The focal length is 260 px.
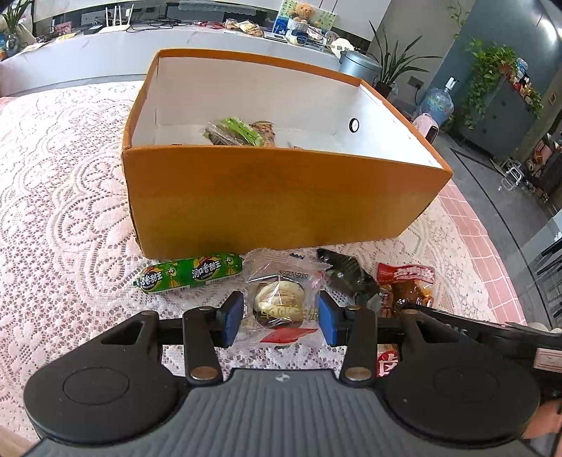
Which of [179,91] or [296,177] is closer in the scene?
[296,177]

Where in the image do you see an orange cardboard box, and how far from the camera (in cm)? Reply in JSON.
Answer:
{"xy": [281, 200], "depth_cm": 18.2}

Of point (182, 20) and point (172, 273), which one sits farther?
point (182, 20)

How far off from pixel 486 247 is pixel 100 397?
541 mm

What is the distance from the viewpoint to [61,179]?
21.4 cm

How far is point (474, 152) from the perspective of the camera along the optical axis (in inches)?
86.67

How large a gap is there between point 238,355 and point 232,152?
5.55 inches

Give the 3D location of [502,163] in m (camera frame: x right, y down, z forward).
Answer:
(2.890, -0.926, 2.437)

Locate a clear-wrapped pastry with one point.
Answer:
(279, 299)

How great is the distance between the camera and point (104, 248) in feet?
0.629

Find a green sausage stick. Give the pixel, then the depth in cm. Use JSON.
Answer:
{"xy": [189, 274], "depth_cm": 18.4}

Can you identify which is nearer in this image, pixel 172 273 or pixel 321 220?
pixel 172 273

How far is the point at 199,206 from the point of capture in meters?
0.163

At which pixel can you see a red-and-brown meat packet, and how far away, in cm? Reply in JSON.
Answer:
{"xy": [409, 281], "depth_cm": 22.8}

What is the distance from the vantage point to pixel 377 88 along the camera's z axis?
165.8 cm

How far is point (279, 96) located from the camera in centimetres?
32.0

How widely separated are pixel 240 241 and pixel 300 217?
2.06 inches

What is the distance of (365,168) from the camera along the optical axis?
178 millimetres

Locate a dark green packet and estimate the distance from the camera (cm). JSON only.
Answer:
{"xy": [346, 272], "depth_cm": 22.7}

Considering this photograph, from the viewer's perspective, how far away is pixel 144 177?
0.131 m

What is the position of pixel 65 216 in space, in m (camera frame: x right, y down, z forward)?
(-0.214, -0.018, 0.194)

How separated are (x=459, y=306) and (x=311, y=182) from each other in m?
0.260
